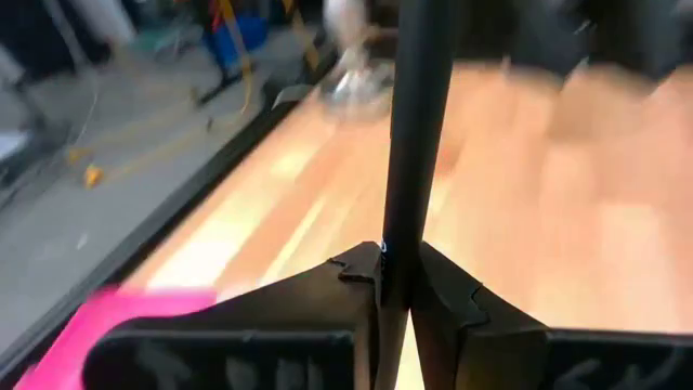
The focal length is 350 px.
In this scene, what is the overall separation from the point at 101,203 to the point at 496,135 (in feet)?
7.633

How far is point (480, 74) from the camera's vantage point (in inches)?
22.93

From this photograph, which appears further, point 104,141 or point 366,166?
point 104,141

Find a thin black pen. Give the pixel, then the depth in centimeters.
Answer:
[417,120], 7.2 centimeters

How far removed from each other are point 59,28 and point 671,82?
5.049 meters

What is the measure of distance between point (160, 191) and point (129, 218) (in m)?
0.227

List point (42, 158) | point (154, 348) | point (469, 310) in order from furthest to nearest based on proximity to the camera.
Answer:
point (42, 158), point (469, 310), point (154, 348)

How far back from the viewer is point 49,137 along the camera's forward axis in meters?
2.730

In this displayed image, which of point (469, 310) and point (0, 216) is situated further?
point (0, 216)

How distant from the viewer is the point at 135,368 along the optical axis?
0.115 ft

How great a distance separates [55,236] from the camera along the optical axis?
74.75 inches

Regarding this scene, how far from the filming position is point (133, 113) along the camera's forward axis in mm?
3008

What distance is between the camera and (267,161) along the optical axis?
490 mm

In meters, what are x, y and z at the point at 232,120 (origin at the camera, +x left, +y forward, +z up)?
(0.860, 2.567, 0.569)

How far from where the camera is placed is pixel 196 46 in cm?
411.3

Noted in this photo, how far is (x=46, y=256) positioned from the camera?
1.785 metres

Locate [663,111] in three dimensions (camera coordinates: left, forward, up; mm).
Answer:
(-390, 432, 109)

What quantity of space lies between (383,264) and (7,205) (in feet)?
10.025
